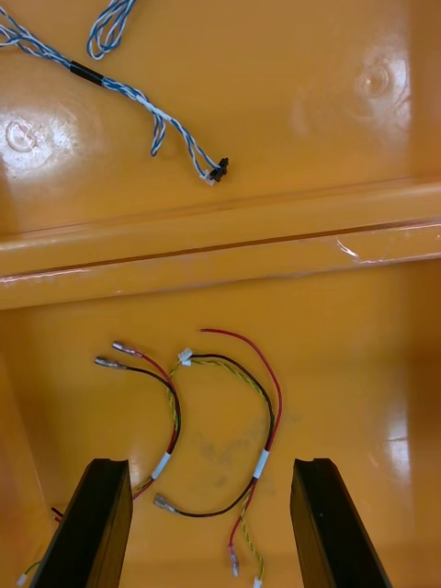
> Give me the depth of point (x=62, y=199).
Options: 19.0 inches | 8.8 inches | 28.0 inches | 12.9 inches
8.8 inches
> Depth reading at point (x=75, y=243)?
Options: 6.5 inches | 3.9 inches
6.5 inches
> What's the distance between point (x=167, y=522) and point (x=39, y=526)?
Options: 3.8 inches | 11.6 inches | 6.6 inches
3.8 inches
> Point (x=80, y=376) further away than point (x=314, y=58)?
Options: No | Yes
Yes
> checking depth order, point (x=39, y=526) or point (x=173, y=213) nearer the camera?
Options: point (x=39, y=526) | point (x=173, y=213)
point (x=173, y=213)
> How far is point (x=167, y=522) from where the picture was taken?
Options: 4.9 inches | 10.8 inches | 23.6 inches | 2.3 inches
10.8 inches
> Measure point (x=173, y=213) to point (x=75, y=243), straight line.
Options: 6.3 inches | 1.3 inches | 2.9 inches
2.9 inches
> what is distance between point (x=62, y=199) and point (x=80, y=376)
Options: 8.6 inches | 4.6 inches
4.6 inches
